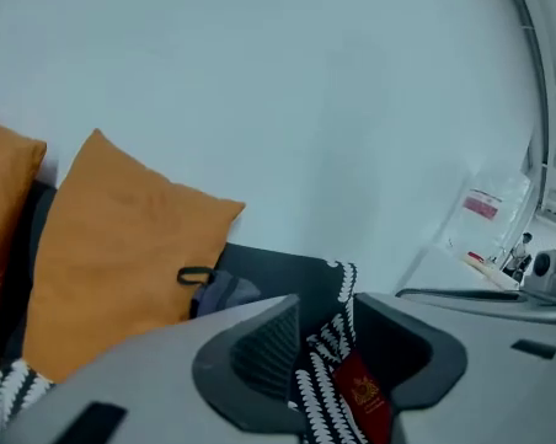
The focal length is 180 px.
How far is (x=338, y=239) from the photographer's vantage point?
24.09 inches

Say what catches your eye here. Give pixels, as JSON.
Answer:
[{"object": "small red booklet", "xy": [365, 399]}]

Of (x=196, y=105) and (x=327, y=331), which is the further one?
(x=327, y=331)

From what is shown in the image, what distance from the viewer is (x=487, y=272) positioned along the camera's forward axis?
47.3 cm

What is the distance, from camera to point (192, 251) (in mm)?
332

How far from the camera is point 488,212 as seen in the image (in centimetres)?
46.7

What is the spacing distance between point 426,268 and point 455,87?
2.757 ft

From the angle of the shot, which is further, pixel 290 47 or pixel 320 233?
pixel 320 233

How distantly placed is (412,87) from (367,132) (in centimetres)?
24.7

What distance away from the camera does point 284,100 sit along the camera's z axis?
396 millimetres

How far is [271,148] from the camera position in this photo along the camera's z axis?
1.462 feet

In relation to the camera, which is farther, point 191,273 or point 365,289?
point 365,289

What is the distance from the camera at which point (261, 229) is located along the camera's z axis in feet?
1.767

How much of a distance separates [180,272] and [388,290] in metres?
0.922

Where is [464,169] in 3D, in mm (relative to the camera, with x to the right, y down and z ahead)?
(898, -252, 596)

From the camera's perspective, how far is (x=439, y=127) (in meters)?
0.485

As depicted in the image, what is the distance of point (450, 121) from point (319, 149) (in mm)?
616

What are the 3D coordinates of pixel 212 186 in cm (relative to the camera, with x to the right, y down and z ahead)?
(-16.4, -8.6, 46.0)
